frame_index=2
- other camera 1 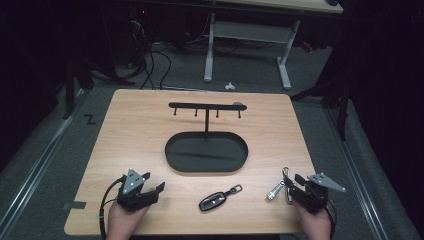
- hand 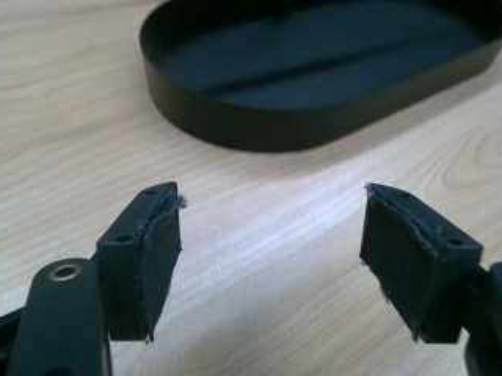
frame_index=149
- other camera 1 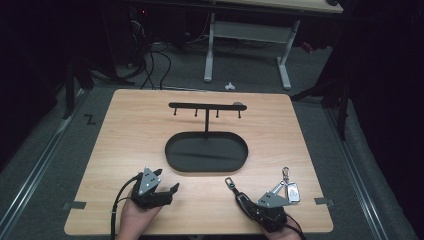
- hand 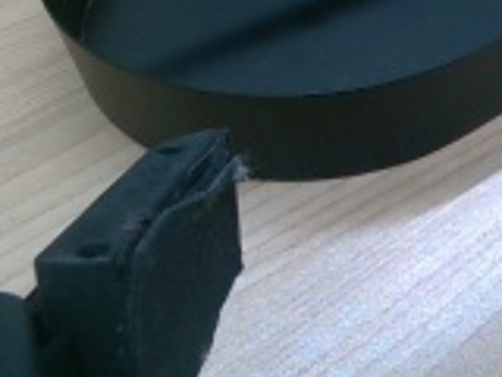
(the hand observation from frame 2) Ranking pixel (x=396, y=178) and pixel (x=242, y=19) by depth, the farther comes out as pixel (x=242, y=19).
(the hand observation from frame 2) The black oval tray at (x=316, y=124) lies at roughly 7 inches from the camera.
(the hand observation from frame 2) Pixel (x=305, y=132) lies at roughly 7 inches from the camera.
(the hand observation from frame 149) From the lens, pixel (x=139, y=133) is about 7 inches away.
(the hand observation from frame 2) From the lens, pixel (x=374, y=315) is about 5 inches away.
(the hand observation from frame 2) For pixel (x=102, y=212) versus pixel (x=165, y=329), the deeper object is pixel (x=102, y=212).
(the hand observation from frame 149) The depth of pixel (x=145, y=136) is 7 inches.
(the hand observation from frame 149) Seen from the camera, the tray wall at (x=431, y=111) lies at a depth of 6 inches.
